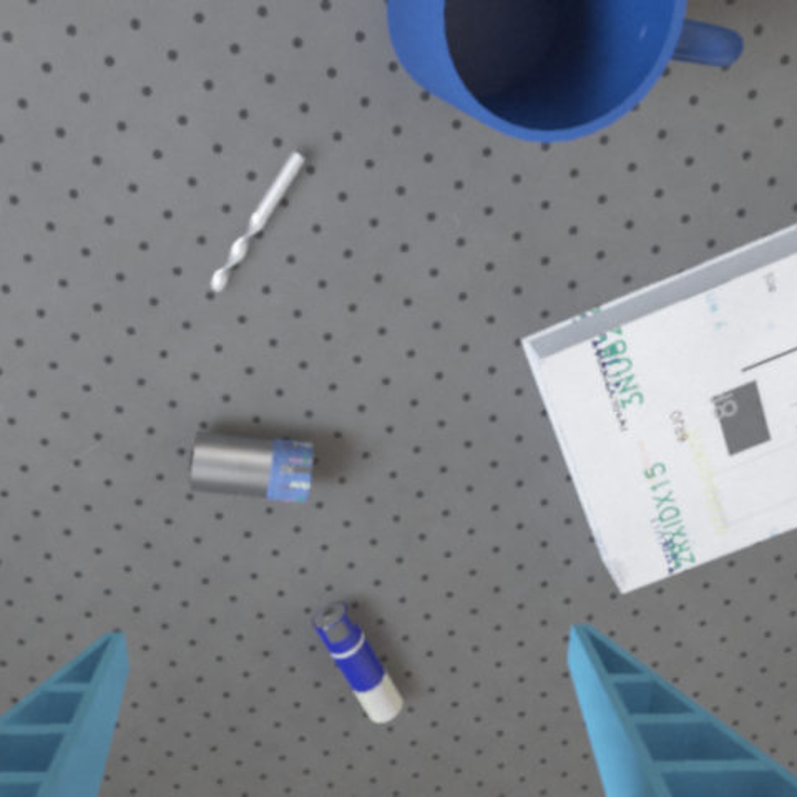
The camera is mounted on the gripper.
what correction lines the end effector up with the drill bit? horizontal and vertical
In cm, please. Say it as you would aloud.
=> left three centimetres and up three centimetres
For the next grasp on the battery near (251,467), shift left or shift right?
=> left
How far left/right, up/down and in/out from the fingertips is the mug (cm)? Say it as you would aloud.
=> right eight centimetres, up nine centimetres and forward twenty-two centimetres
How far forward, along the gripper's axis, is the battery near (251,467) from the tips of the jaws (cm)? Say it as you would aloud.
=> twenty centimetres
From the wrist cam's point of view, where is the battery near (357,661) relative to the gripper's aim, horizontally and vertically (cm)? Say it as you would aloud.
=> right one centimetre and down eighteen centimetres
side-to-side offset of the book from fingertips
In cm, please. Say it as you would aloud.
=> right sixteen centimetres
